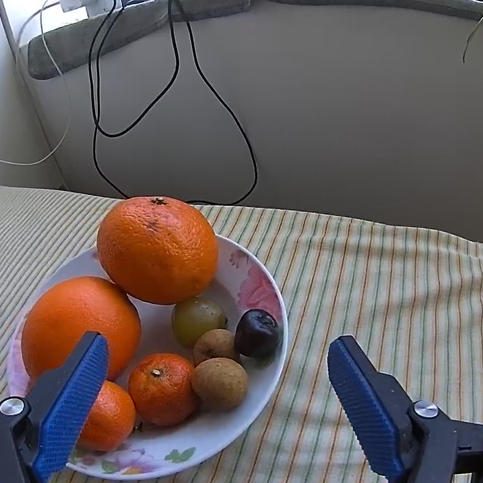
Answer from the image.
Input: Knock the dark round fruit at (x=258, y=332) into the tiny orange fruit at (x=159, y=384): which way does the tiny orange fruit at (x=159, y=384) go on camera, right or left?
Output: left
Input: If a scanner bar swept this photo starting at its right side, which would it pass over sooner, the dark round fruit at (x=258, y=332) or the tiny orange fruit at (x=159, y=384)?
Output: the dark round fruit
